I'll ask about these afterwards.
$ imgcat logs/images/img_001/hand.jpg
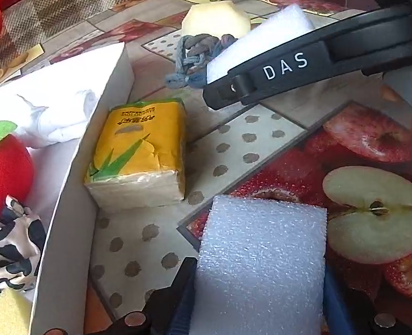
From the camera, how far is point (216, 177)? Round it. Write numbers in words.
seventeen centimetres
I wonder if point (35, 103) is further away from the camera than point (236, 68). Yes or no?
yes
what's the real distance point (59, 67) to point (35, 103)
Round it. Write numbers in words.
five centimetres
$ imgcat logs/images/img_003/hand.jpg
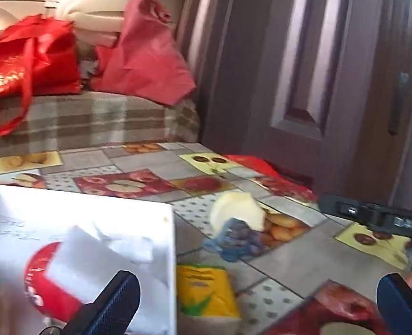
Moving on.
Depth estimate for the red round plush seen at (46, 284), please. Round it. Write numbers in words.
seventeen centimetres
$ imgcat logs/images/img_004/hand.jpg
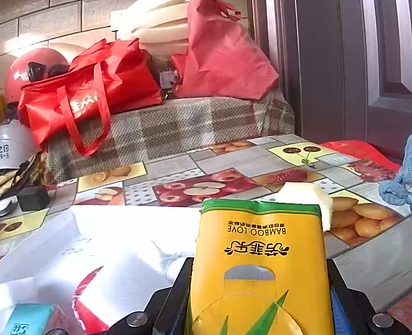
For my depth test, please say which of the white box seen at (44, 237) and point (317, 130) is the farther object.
point (317, 130)
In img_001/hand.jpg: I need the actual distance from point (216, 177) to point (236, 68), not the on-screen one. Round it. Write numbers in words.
seven centimetres
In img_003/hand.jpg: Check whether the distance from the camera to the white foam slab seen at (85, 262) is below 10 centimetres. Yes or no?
no
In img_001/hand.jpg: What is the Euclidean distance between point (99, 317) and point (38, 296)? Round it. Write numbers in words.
four centimetres
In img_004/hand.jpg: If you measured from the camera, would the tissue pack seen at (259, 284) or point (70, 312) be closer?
the tissue pack seen at (259, 284)
